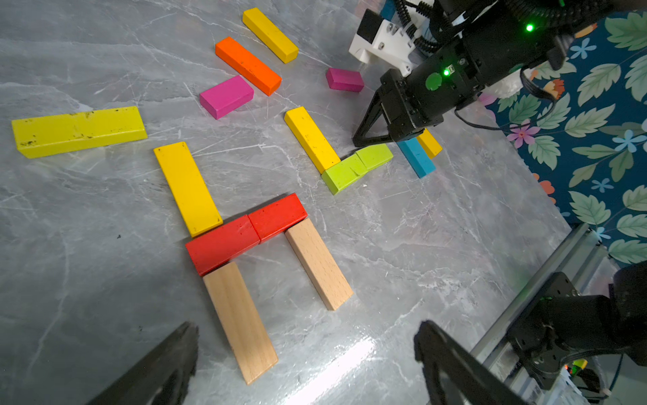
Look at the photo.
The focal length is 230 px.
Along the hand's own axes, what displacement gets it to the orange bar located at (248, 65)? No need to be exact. 9cm to the left, 11cm up, 29cm forward
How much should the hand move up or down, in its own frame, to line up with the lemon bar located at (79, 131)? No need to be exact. 5cm up
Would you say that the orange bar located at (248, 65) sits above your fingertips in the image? yes
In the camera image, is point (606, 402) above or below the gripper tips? below
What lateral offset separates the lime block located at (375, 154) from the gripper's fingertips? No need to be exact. 9cm to the right
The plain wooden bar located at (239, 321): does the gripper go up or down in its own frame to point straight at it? down
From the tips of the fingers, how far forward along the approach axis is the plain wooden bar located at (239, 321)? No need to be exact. 7cm
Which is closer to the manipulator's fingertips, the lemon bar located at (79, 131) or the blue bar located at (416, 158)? the lemon bar
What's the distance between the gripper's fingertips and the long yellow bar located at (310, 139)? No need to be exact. 24cm
